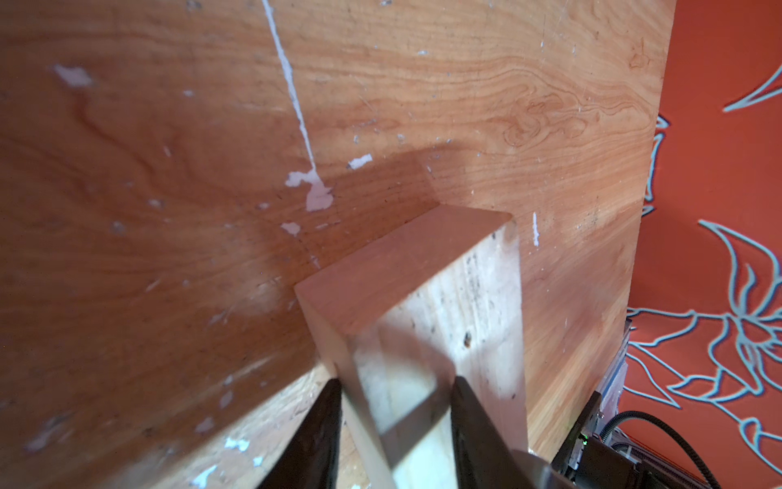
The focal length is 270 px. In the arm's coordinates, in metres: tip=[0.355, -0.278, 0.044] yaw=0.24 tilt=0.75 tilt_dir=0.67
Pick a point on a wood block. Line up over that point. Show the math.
Wood block: pixel (411, 309)
Going straight down, the gripper lands at: (395, 391)
Error right in the image ~ -0.005 m, after correcting for the viewing angle (in raw pixels, the point is right of the landing spot)
Error up in the image ~ 0.034 m
Image right, in the arm's axes = (cos(yaw), sin(yaw)) = (cos(0.24), sin(0.24)) = (0.971, 0.238)
Image up, in the arm's axes = (-sin(yaw), cos(yaw)) = (-0.238, 0.971)
Move = error right * image right + error up * image up = -0.005 * (0.971, 0.238) + 0.034 * (-0.238, 0.971) = (-0.013, 0.032) m
Target = tip + move = (0.355, -0.278) + (-0.013, 0.032) = (0.342, -0.246) m
Distance to move = sqrt((-0.013)**2 + 0.032**2) = 0.035 m
Lined up already (within 0.02 m)? 0.035 >= 0.02, so no
